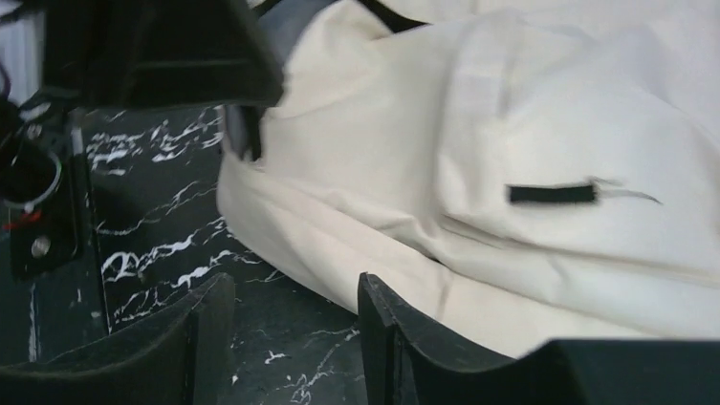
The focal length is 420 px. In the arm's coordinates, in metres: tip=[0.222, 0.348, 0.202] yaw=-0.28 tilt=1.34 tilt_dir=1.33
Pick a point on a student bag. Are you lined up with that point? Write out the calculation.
Student bag: pixel (483, 124)
Spot straight below the gripper: (345, 363)
Offset right in the image ≈ 0.100 m
Offset up in the image ≈ 0.117 m
Image right, in the arm's axes = (cos(yaw), sin(yaw)) = (cos(-0.28), sin(-0.28)) = (0.961, -0.276)
Image up, in the arm's axes = (-sin(yaw), cos(yaw)) = (0.276, 0.961)
Move = offset right · image right + offset up · image up = 0.100 · (0.961, -0.276) + 0.117 · (0.276, 0.961) = (0.128, 0.085) m
New position = tip + move = (0.222, 0.348) + (0.128, 0.085) = (0.350, 0.433) m
Length of the move = √(0.128² + 0.085²) = 0.154 m
Lined up (within 0.02 m)? 0.154 ≥ 0.02, so no
